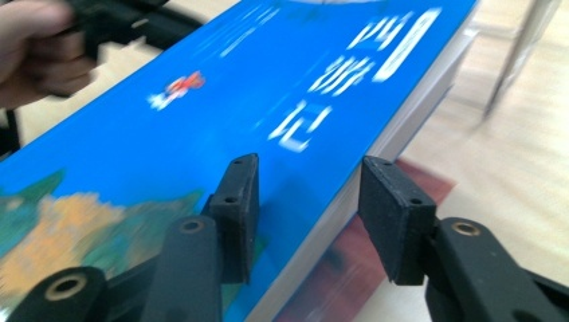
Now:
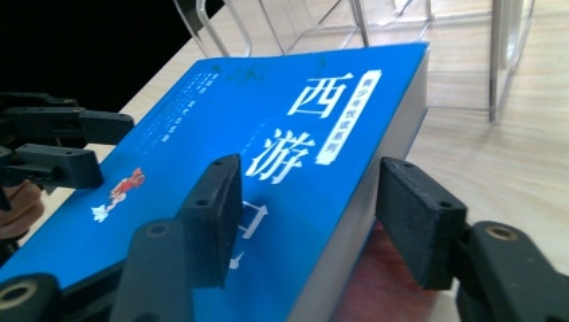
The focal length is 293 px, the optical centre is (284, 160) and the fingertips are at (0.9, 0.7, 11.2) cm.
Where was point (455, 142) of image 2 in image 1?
[451, 127]
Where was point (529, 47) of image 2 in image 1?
[530, 65]
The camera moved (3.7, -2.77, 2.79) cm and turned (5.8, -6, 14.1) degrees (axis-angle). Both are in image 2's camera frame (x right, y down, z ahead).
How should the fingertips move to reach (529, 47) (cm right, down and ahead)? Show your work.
In image 1: (530, 65)
Lens distortion: small, but the shift is too small to rely on once the turn is undone
Depth by eye ≈ 21.8 cm
Right of the camera ≈ 18.5 cm
Down from the camera ≈ -8.5 cm
Offset = (right, down, depth) - fingertips = (18.5, -8.5, 21.8) - (0.9, 0.7, 11.2) = (17.6, -9.2, 10.6) cm
Between the fingers? no
